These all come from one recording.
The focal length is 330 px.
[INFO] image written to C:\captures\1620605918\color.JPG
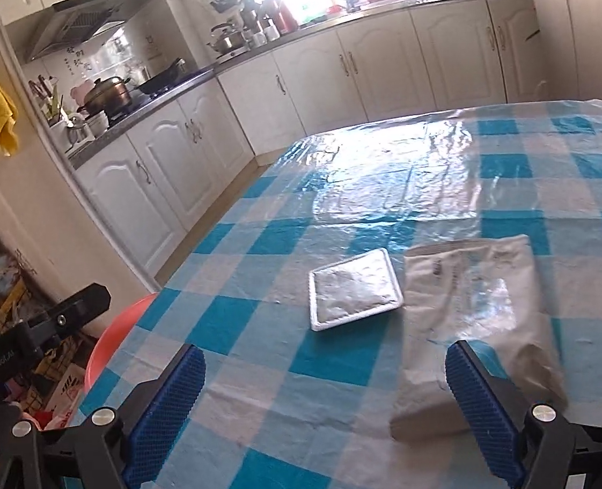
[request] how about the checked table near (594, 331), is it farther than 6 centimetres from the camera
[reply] Yes.
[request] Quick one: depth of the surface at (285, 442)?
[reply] Maybe 16.4 centimetres.
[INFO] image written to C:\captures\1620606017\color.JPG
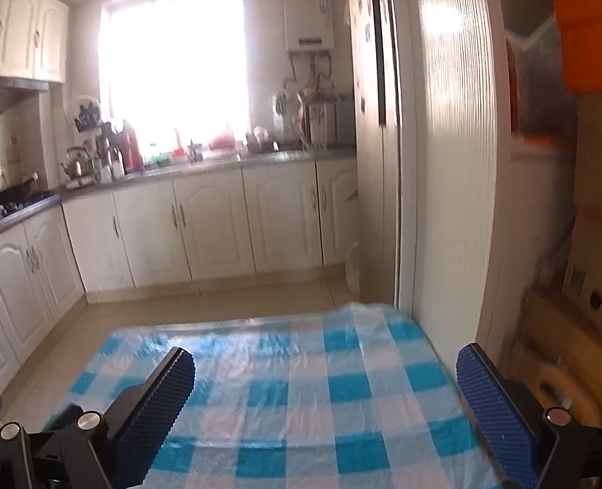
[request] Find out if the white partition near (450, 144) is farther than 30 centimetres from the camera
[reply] Yes.
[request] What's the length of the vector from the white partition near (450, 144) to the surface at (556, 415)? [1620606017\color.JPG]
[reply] Roughly 37.8 centimetres.
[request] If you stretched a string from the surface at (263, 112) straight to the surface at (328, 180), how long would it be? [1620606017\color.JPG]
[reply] Approximately 74.5 centimetres.
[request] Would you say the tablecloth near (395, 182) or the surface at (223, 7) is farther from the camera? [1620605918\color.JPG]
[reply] The surface at (223, 7) is further away.
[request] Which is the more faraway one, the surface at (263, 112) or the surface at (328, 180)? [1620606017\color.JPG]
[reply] I'd go with the surface at (263, 112).
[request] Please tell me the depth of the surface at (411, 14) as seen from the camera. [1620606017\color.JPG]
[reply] Looks like 39.4 centimetres.
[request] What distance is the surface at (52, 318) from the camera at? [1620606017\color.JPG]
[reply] The depth is 150.4 centimetres.
